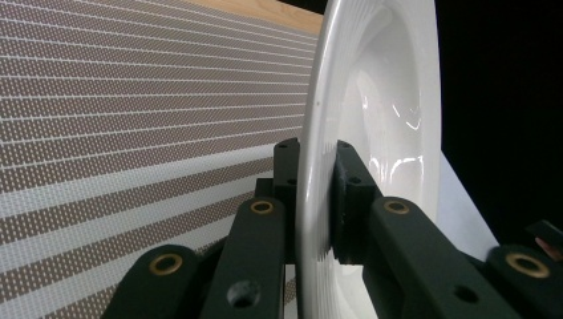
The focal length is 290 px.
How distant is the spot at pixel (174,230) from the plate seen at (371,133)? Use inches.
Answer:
Approx. 5.4in
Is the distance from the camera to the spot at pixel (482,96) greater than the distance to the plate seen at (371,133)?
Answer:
Yes
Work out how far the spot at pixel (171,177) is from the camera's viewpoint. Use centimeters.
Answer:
Approx. 18.0cm
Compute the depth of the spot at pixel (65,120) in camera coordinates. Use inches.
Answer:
Approx. 6.2in
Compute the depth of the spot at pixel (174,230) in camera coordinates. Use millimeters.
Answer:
Approx. 167mm
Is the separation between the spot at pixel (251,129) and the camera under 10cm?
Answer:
No
